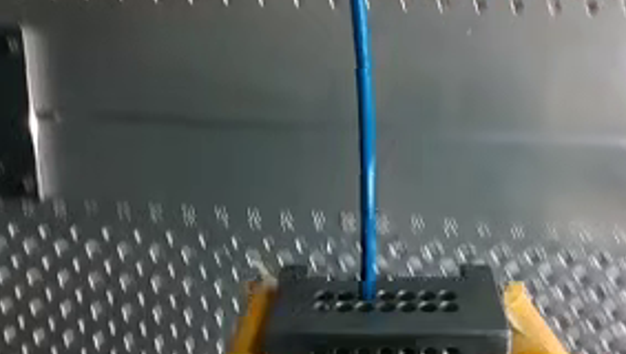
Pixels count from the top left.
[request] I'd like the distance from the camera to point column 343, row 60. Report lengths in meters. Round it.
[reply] 0.38 meters from the camera.
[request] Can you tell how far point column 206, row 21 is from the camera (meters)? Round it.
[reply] Close to 0.39 meters.
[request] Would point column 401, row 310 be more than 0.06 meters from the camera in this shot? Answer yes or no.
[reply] Yes.
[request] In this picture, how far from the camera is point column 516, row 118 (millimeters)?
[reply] Approximately 373 millimeters.
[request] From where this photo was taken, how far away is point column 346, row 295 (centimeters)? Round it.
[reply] Around 12 centimeters.
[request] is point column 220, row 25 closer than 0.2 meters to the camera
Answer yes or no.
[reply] No.
